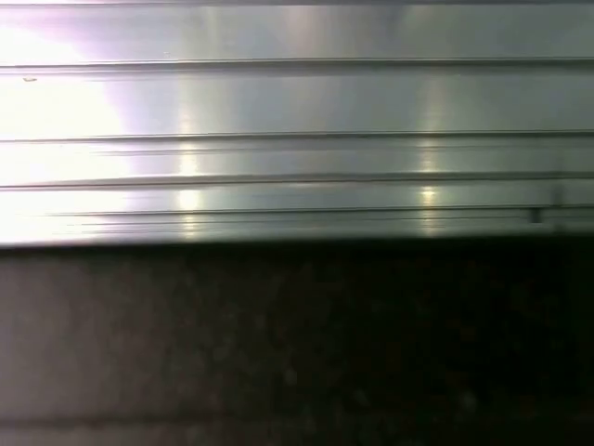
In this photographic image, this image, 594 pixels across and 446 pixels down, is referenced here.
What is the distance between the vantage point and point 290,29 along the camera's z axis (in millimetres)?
192

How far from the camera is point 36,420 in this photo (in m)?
0.163

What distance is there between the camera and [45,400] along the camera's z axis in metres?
0.164
